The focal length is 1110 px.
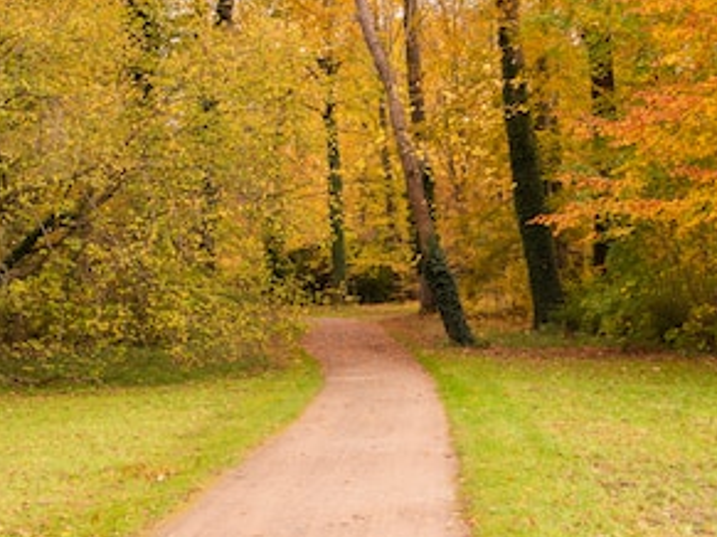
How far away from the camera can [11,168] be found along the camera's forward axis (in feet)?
55.7

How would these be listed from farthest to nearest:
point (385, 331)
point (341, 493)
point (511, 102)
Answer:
point (385, 331)
point (511, 102)
point (341, 493)

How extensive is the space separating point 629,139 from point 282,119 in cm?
598

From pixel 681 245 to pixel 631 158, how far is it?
239 cm

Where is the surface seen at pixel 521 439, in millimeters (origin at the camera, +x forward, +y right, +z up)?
(11324, 1612, -1716)

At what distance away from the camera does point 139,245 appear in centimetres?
1743

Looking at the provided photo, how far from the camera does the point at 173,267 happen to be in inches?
702

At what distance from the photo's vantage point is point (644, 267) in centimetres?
2006

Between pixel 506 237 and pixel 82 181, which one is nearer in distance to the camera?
pixel 82 181

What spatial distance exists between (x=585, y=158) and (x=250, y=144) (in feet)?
21.7

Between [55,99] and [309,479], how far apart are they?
30.2 ft

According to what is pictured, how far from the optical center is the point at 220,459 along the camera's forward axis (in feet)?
36.4

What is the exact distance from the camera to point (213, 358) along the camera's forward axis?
65.9 ft

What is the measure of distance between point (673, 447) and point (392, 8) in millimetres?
25193

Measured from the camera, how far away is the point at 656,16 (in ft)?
60.0

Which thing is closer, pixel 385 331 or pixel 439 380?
pixel 439 380

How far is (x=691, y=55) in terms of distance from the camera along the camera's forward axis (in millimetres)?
16794

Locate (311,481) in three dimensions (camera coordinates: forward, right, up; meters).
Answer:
(9.91, -0.42, -1.90)

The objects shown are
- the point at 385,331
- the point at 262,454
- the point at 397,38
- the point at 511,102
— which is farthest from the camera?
the point at 397,38

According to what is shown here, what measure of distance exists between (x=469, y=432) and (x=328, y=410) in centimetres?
303

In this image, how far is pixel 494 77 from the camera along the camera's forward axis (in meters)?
25.7

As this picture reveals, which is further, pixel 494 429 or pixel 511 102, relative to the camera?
pixel 511 102

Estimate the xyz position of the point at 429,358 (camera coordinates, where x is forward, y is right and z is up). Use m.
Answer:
(19.70, 1.23, -1.58)
